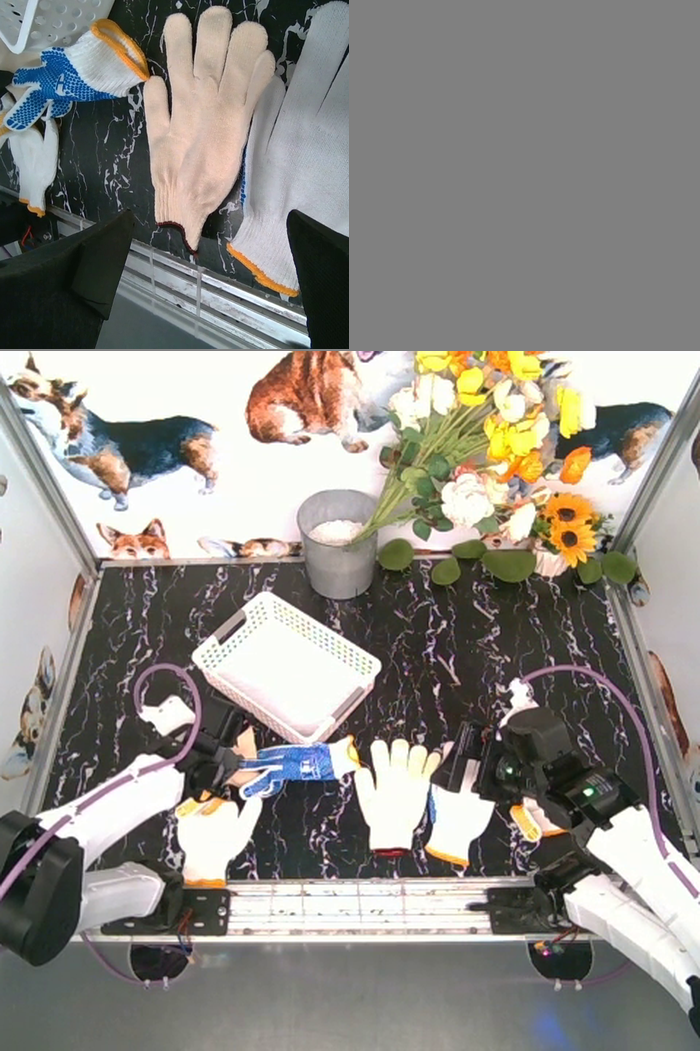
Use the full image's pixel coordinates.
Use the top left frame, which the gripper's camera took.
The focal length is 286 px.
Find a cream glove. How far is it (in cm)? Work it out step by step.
Location: (200, 124)
Edges: (156, 223), (231, 16)
Span in the image = sqrt((231 - 156)**2 + (223 - 16)**2) = 220 px
Real span ~ 21.0 cm
Depth = focal length * real span / span in the image = 286 * 21.0 / 220 = 27.3 cm
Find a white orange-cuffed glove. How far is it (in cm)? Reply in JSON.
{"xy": [338, 145], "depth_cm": 20.4}
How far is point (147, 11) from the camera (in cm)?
27.2
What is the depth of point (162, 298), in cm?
35.6
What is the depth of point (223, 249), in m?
0.29
